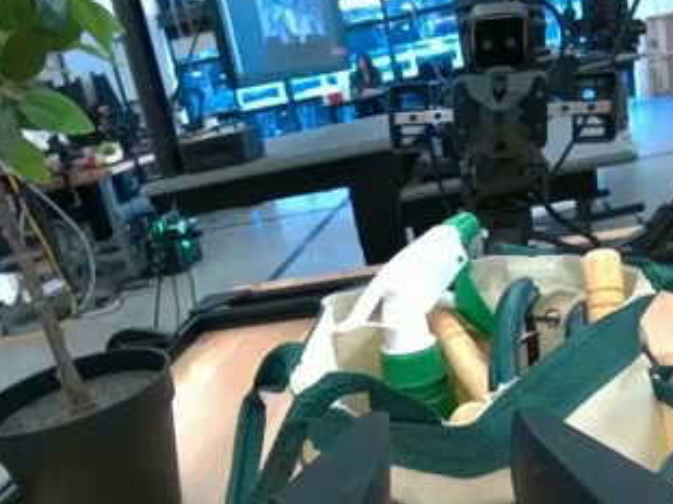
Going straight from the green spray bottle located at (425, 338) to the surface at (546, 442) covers 25.2 cm.
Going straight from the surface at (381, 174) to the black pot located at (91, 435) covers 82.2 cm.
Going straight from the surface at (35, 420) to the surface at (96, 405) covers 3.8 cm.
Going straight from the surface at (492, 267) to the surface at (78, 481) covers 26.8 cm.
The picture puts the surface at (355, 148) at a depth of 118.0 cm.
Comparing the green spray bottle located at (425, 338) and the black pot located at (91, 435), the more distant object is the black pot.
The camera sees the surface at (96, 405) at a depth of 45.1 cm.
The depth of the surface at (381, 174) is 116.1 cm.
